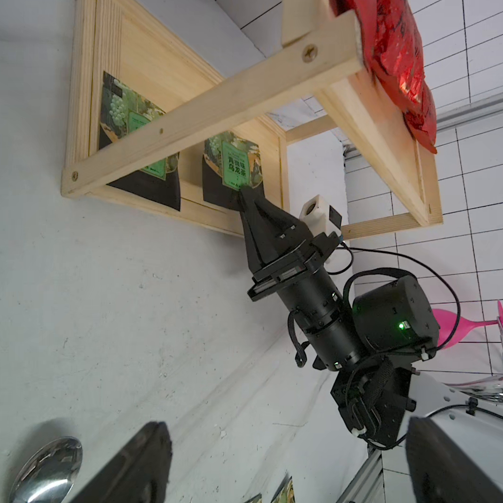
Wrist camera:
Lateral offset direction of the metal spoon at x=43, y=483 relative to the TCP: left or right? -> left
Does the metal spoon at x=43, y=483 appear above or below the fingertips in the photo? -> below
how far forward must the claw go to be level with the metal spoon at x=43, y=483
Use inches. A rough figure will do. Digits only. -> 2
